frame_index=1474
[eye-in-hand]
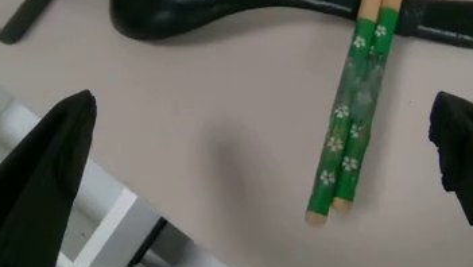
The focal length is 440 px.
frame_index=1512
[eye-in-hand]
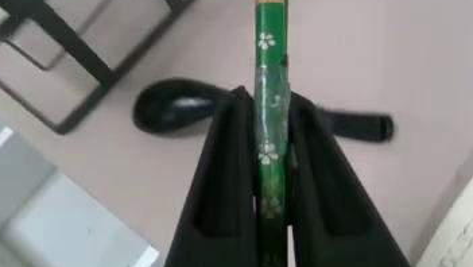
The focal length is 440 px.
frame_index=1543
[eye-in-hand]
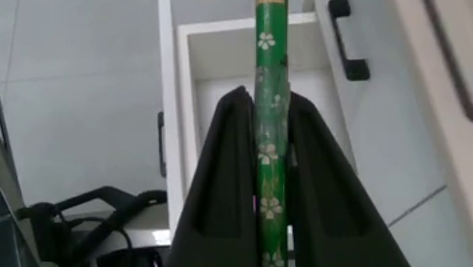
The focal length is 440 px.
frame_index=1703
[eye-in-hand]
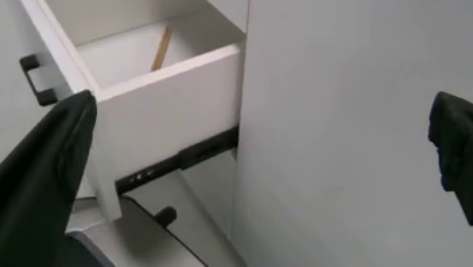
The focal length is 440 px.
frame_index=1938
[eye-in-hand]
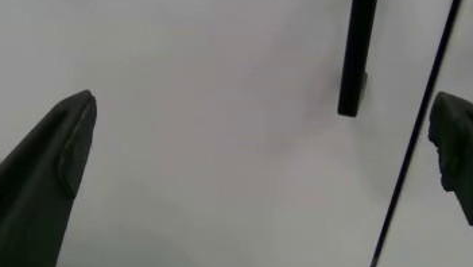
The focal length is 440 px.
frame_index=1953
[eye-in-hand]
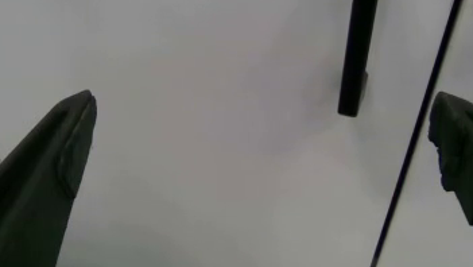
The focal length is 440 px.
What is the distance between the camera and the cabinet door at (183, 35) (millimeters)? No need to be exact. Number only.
273

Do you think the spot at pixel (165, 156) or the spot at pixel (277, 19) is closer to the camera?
spot at pixel (277, 19)

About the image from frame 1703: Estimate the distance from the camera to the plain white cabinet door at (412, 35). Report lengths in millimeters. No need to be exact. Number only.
292

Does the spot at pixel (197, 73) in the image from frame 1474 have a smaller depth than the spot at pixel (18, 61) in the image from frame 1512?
yes

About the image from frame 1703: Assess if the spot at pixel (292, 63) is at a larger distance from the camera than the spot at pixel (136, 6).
no

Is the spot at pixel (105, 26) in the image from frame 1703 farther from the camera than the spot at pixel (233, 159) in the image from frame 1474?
yes

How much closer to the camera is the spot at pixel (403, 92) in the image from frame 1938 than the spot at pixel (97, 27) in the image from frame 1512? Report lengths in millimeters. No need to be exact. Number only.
100

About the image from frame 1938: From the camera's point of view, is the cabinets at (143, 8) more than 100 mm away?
yes

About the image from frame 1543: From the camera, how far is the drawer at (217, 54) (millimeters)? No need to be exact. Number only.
734

